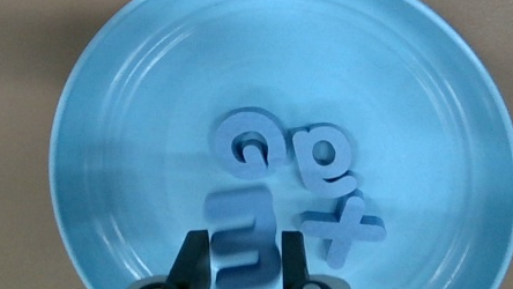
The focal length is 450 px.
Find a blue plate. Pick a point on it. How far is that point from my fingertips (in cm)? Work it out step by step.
Where the fingertips would meet: pixel (244, 253), depth ≈ 16.4 cm
Blue plate: pixel (306, 43), depth ≈ 19.1 cm
Ahead = object depth - fingertip depth = 19.1 - 16.4 = 2.7 cm
Right of the fingertips ≈ 2.5 cm
Down from the fingertips ≈ -8.0 cm
Straight-line distance = √(ahead² + right² + down²) = √(2.7² + 2.5² + (-8.0)²) = 8.8 cm
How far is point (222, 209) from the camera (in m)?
0.21
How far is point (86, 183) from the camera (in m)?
0.20
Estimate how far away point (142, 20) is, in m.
0.18
